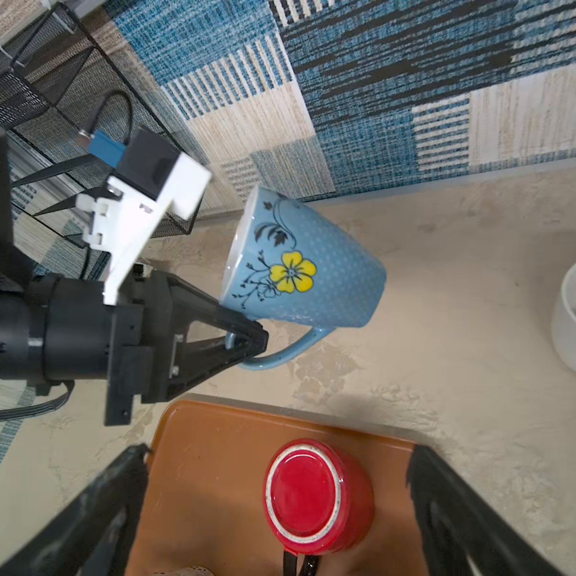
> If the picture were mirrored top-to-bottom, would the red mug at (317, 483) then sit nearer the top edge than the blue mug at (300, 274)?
yes
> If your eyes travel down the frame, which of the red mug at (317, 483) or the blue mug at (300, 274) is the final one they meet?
the red mug
